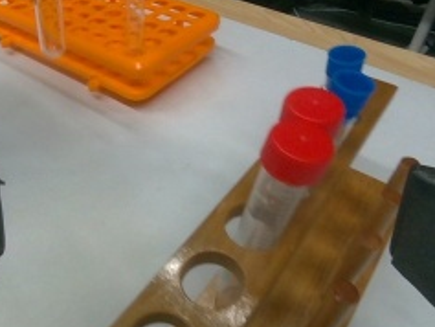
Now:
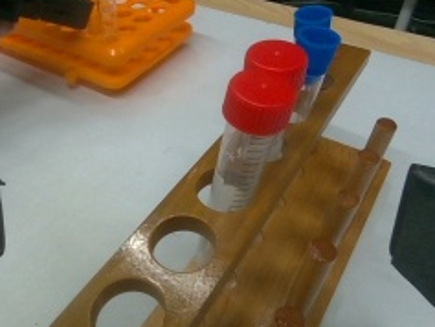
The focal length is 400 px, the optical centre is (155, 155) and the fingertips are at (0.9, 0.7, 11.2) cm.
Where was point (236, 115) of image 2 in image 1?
[274, 164]
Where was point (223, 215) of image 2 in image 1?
[251, 253]
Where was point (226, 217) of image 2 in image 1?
[254, 255]
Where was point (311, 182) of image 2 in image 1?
[329, 210]
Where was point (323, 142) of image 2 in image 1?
[346, 172]
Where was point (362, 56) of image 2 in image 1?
[389, 92]
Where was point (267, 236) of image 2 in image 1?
[289, 270]
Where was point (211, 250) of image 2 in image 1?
[239, 287]
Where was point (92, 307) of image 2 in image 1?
out of view
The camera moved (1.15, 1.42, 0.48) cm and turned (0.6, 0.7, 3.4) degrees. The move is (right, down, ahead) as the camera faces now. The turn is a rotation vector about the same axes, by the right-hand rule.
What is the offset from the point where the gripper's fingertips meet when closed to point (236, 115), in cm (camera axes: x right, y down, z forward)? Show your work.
Match in image 1: (274, 164)
Lens distortion: small
Without the rotation = (274, 164) rotated by (-0.6, -0.7, -3.4) degrees = (269, 161)
Shift in y = 161 - 115 = 46 px
Pixels from centre = 161 - 155 = 6 px
Depth = (focal length * move down - pixels from centre * move ahead) / shift = (400 * 1.42 - 6 * 0.48) / 46 = (568 - 2.88) / 46 = 565.12 / 46 = 12.3 cm
Right of the camera = (x - centre x) * depth / focal length = (236 - 155) * 12.3 / 400 = 2.5 cm
Down from the camera = (y - centre y) * depth / focal length = (115 - 155) * 12.3 / 400 = -1.2 cm
From the fingertips = (right, down, depth) - fingertips = (2.5, -1.2, 12.3) - (0.9, 0.7, 11.2) = (1.6, -1.9, 1.1) cm
Between the fingers? no
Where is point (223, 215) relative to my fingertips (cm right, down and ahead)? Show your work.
Match in image 1: (251, 253)
Lens distortion: small
Without the rotation = (251, 253) rotated by (-0.6, -0.7, -3.4) degrees = (252, 251)
Shift in y = 251 - 215 = 36 px
Pixels from centre = 251 - 155 = 96 px
Depth = (focal length * move down - pixels from centre * move ahead) / shift = (400 * 1.42 - 96 * 0.48) / 36 = (568 - 46.08) / 36 = 521.92 / 36 = 14.5 cm
Right of the camera = (x - centre x) * depth / focal length = (223 - 155) * 14.5 / 400 = 2.5 cm
Down from the camera = (y - centre y) * depth / focal length = (215 - 155) * 14.5 / 400 = 2.2 cm
From the fingertips = (right, down, depth) - fingertips = (2.5, 2.2, 14.5) - (0.9, 0.7, 11.2) = (1.6, 1.5, 3.3) cm
Between the fingers? no
